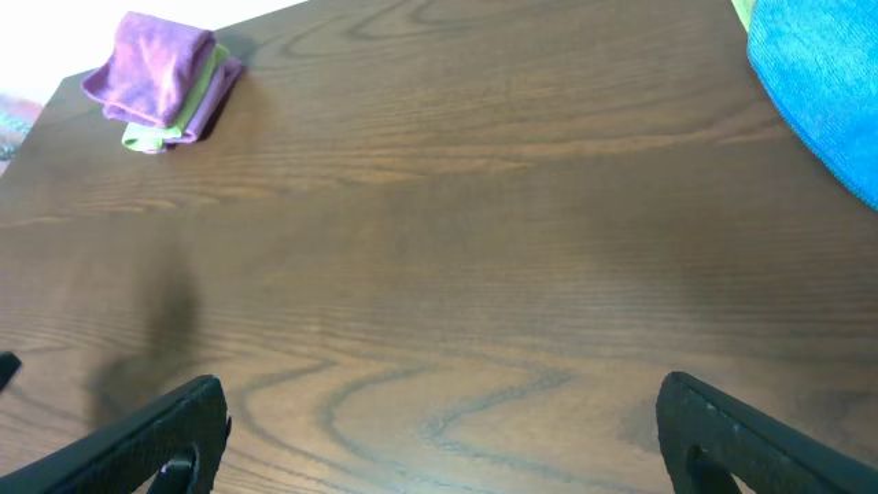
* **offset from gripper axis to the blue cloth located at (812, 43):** Right 28.0 centimeters and up 7.2 centimeters.
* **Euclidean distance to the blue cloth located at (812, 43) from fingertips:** 41.1 centimeters.
